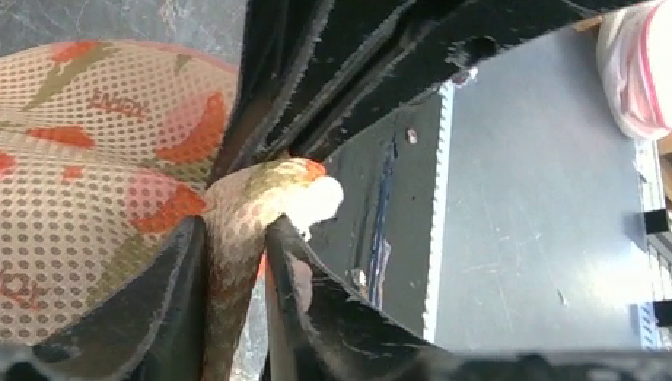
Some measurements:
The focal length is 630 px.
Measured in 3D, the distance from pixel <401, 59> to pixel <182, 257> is 6.5 centimeters.
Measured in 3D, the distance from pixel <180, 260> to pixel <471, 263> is 41.4 centimeters.
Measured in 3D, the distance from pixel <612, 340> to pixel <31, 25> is 59.0 centimeters.
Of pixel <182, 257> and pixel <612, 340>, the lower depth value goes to pixel <182, 257>.
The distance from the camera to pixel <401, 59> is 14.1 centimeters.
